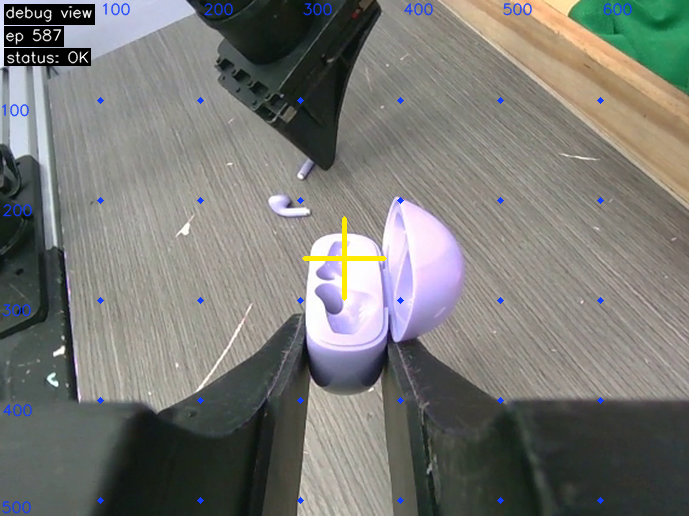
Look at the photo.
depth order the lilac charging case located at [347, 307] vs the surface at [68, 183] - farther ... The surface at [68, 183]
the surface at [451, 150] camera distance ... 354 mm
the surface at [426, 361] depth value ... 103 mm
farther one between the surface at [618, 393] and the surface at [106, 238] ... The surface at [106, 238]
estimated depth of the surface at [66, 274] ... 372 mm
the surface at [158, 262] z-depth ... 357 mm
